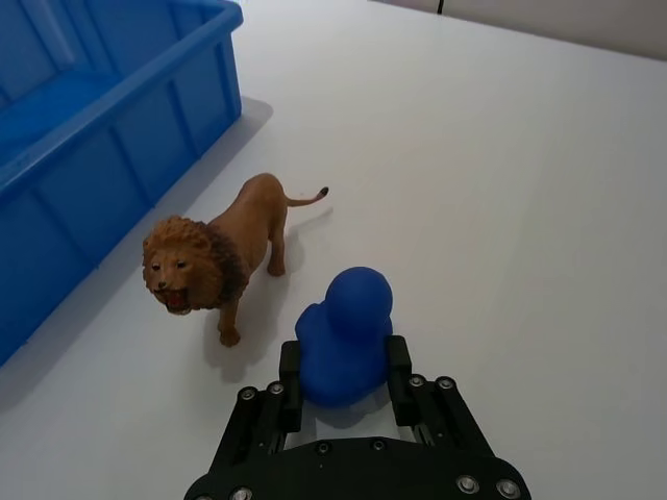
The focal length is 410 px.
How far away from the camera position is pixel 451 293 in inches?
8.20

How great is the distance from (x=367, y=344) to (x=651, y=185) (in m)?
0.234

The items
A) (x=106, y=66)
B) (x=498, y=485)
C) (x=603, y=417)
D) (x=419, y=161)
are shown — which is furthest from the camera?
(x=106, y=66)

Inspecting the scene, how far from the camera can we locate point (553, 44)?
38.1cm

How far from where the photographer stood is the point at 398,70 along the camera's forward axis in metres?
0.348

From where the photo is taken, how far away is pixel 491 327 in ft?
0.646

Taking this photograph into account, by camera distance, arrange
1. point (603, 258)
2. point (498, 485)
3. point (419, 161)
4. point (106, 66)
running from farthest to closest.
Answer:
point (106, 66), point (419, 161), point (603, 258), point (498, 485)

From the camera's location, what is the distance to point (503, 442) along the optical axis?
6.45 inches

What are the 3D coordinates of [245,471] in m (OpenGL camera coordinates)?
(-0.022, -0.057, -0.104)

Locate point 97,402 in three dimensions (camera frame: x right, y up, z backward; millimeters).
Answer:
(-98, -64, -170)

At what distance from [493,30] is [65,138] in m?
0.389

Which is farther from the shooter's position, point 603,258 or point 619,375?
point 603,258

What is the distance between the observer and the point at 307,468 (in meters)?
0.105

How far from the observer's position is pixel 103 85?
1.028ft

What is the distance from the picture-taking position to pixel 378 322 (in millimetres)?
157

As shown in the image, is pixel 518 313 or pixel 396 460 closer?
pixel 396 460

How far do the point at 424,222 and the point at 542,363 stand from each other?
9.6cm

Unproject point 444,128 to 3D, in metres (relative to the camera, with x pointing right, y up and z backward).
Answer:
(0.082, 0.089, -0.298)

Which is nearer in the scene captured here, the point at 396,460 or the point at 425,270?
the point at 396,460

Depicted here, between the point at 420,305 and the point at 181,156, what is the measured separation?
166 mm

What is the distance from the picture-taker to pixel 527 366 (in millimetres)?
184

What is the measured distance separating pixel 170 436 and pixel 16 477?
5.5 cm

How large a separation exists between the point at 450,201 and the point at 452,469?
176mm
